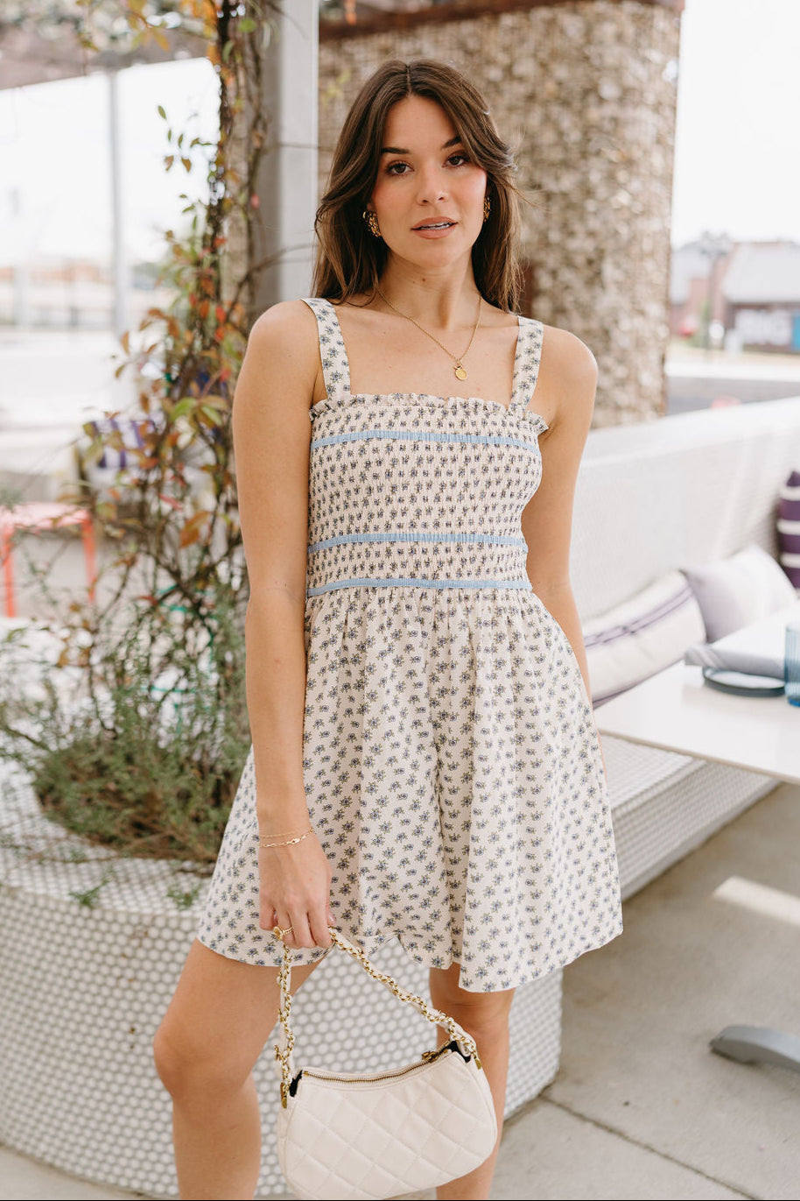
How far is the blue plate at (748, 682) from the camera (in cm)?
212.1
